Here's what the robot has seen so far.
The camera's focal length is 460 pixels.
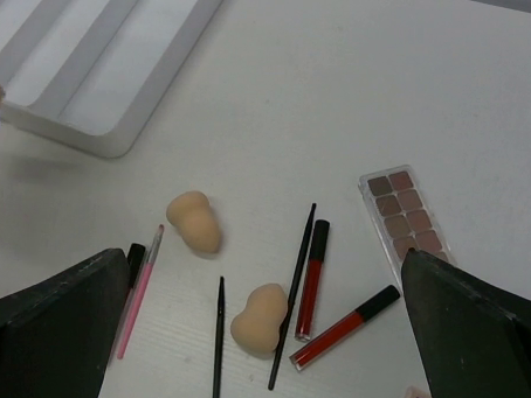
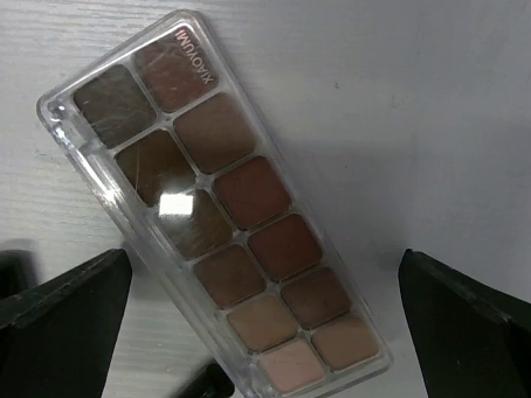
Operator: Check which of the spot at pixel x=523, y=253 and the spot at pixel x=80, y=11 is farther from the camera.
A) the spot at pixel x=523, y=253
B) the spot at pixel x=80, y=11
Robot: A
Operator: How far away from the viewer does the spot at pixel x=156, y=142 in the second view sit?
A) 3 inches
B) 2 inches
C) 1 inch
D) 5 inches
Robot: D
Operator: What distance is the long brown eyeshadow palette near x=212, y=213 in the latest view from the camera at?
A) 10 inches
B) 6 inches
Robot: B
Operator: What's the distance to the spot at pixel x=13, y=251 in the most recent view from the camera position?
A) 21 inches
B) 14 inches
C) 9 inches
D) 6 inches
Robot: D
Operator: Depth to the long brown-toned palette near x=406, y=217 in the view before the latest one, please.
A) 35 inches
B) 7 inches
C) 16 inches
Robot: C
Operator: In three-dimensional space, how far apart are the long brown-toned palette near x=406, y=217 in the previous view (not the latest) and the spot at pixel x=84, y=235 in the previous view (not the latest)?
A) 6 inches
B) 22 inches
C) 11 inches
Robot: C
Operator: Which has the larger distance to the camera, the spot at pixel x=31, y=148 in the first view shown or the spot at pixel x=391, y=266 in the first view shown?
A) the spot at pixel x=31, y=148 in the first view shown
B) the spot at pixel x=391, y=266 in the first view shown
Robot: A
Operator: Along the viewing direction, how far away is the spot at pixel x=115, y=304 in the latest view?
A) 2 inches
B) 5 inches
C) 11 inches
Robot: B
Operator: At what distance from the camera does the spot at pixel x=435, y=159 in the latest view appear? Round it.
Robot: 5 inches
